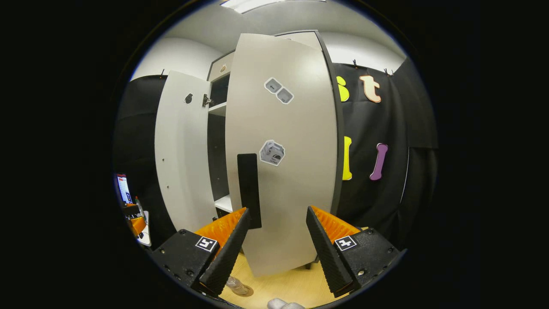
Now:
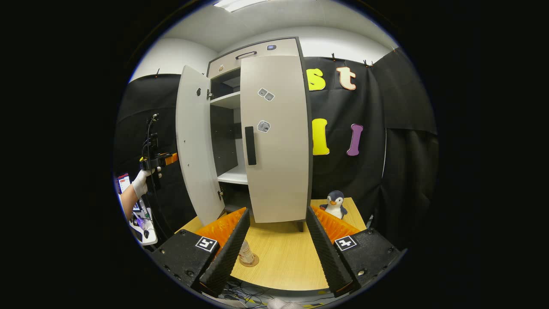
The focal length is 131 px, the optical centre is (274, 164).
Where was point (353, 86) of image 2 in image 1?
[378, 98]
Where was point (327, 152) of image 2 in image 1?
[349, 177]
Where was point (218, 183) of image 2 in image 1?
[215, 209]
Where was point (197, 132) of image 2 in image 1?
[189, 148]
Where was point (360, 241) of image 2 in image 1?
on the gripper
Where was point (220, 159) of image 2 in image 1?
[220, 181]
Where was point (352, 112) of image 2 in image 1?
[377, 129]
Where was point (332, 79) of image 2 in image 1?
[355, 89]
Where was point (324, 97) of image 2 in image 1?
[348, 111]
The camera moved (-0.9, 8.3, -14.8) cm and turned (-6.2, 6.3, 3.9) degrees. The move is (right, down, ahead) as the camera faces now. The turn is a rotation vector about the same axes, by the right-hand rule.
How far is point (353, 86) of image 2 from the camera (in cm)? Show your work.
In image 1: (378, 98)
Lens distortion: too large to triangulate
Depth by eye ≈ 71.6 cm
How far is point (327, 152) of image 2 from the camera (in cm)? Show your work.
In image 1: (349, 177)
Lens distortion: too large to triangulate
Depth by eye ≈ 94.1 cm
